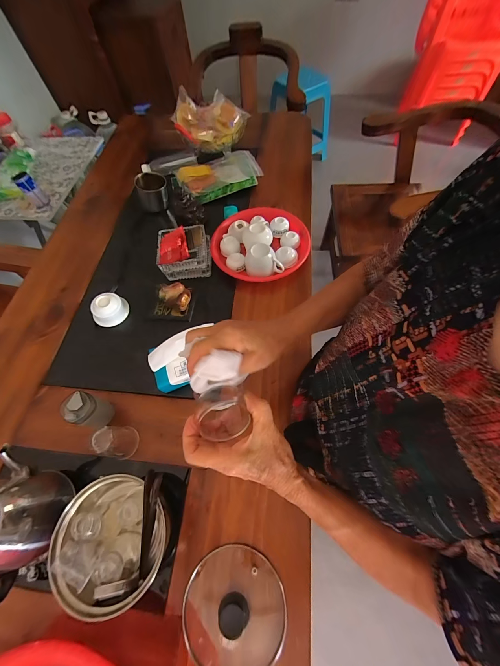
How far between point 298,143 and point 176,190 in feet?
1.812

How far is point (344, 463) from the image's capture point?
292mm

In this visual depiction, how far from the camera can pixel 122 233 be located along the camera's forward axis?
2.450 ft

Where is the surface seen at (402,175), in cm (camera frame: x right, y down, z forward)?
(72.7, -75.3, 126.2)

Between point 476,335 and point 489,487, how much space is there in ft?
0.321

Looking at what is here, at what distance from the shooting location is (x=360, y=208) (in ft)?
4.343

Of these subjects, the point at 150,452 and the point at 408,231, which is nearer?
the point at 408,231

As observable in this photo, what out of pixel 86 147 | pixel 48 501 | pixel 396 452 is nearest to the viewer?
pixel 396 452

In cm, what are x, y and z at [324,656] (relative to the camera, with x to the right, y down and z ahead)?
(24.4, 105.7, 86.3)

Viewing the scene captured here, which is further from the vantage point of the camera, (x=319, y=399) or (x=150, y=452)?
(x=150, y=452)

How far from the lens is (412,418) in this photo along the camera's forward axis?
220mm

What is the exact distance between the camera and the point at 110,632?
1.269 ft

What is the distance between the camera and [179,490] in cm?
54.4

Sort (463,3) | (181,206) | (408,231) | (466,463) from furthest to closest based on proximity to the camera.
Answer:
(463,3)
(181,206)
(408,231)
(466,463)

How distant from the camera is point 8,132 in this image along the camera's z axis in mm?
1215

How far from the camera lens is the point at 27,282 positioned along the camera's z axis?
2.346ft

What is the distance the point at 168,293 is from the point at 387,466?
1.857ft

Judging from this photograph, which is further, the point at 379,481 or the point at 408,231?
the point at 408,231

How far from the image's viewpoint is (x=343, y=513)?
0.901 feet

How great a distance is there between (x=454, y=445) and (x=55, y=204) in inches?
57.63

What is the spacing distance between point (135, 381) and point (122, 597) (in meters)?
0.339

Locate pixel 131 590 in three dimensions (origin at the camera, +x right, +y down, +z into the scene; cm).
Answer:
(-16.0, 34.8, 35.8)

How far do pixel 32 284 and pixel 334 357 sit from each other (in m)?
0.810
